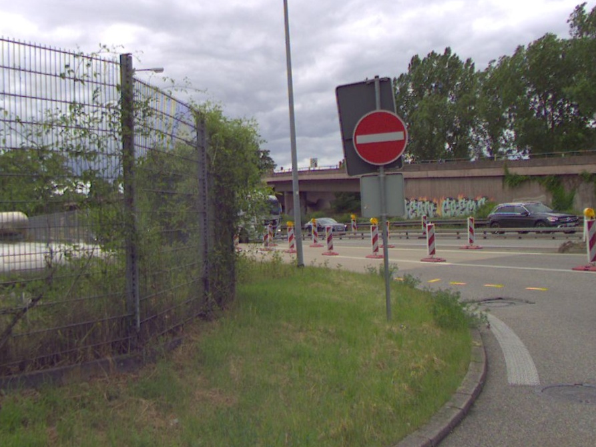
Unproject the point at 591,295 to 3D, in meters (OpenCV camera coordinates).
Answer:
(5.39, 1.30, 13.78)

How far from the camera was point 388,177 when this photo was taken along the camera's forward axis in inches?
2761

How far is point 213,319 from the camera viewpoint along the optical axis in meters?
8.25

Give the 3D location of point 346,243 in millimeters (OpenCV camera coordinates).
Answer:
(2356, 1044, 36078)

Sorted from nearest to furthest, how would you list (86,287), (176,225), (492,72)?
(86,287) < (176,225) < (492,72)

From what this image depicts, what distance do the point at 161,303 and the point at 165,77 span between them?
2.08 m

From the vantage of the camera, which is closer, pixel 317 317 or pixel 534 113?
pixel 317 317

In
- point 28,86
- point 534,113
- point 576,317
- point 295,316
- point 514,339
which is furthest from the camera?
point 534,113

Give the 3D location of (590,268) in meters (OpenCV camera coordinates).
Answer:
(7.04, 1.06, 18.02)

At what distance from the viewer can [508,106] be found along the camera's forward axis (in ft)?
246

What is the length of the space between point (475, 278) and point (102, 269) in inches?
504

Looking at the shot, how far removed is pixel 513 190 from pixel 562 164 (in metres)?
5.37

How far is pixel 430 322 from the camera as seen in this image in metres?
9.38

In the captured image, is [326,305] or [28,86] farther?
[326,305]

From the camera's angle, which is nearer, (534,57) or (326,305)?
(326,305)

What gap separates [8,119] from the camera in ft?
15.3

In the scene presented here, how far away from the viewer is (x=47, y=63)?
503cm

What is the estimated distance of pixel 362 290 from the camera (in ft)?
45.2

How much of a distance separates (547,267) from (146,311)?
15053 mm

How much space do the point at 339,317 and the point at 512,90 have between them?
68753mm

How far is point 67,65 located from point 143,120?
873 millimetres

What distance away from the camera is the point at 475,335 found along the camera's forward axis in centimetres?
918

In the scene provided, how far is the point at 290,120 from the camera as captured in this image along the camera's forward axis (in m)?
20.3
